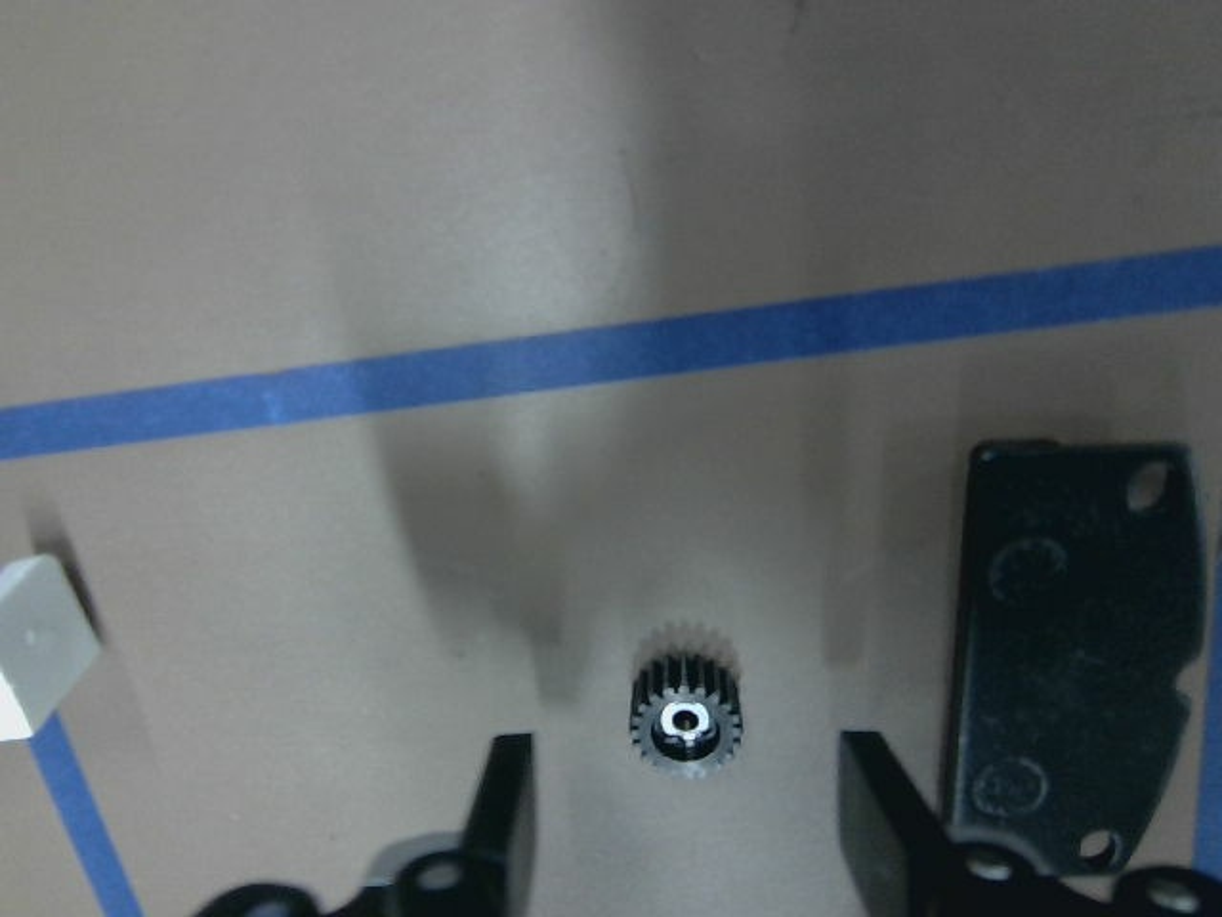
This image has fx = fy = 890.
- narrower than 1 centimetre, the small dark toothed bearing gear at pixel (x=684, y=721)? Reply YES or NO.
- NO
